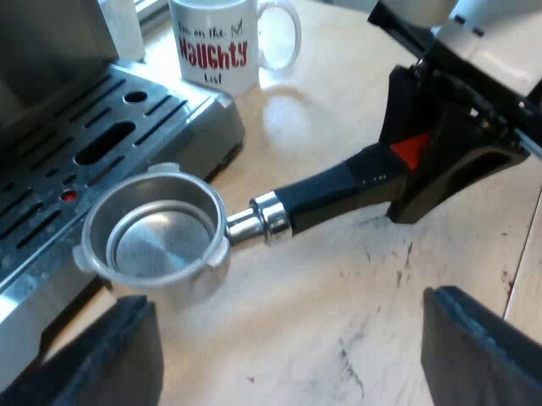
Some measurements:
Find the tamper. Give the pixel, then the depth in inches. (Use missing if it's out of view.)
missing
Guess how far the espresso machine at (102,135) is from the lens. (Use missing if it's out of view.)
Roughly 15.1 in.
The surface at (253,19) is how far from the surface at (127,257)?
It comes to 12.8 in.
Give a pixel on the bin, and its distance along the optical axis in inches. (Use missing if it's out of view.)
missing
